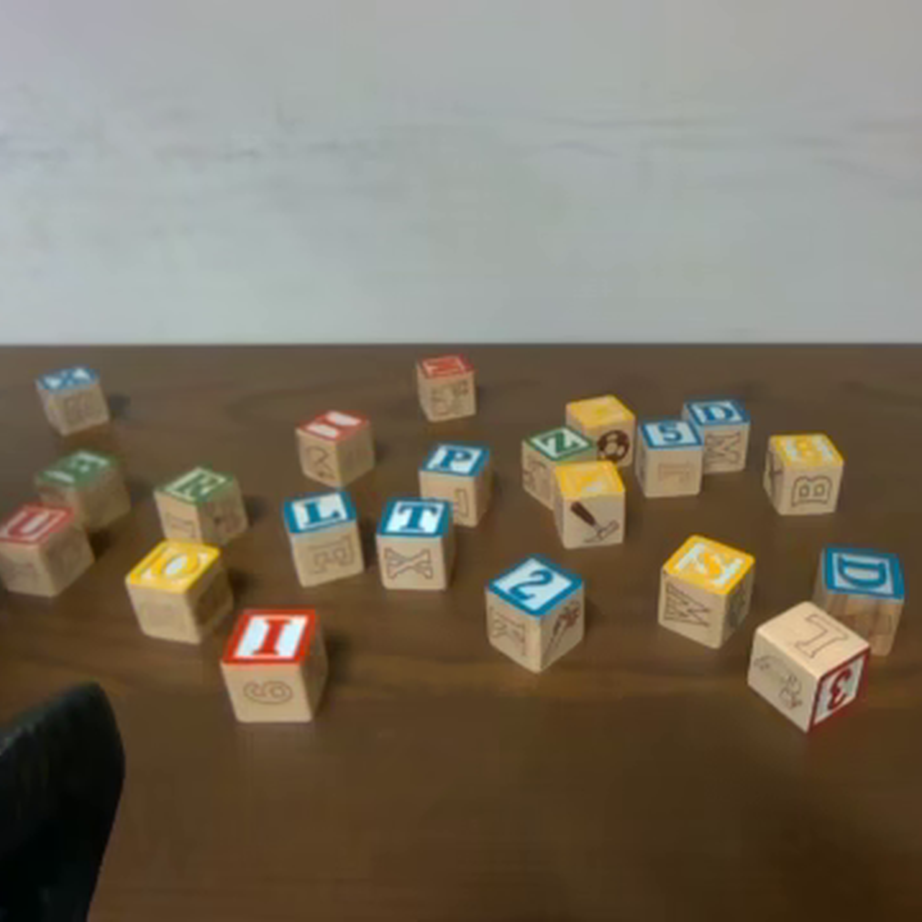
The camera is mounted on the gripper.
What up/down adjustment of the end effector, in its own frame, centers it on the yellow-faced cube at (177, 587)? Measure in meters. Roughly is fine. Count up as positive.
-0.12
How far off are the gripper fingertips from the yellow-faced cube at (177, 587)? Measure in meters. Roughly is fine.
0.28
